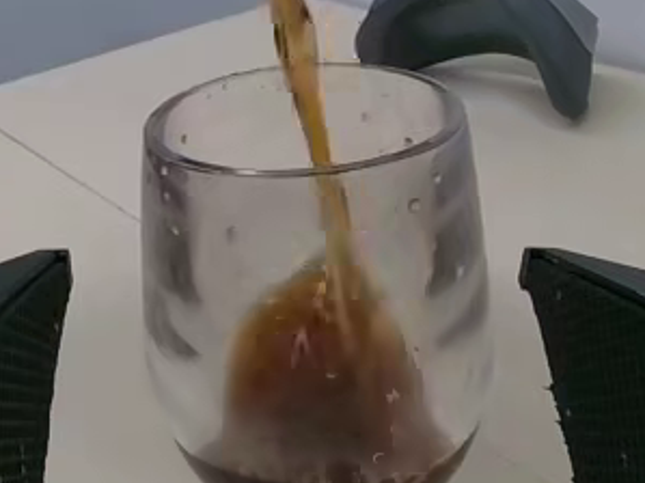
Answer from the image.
shallower of the point at (613, 365) and the point at (357, 471): the point at (613, 365)
the point at (391, 462) z distance from camera: 16 cm
the point at (357, 471)–the point at (639, 430) distance: 8 cm
est. distance the point at (402, 42) to the point at (46, 83): 30 cm
the point at (639, 430) distance from viewpoint: 8 cm
lens-to-point at (46, 83) distance: 70 cm
the point at (5, 128) distance from the point at (391, 462): 53 cm
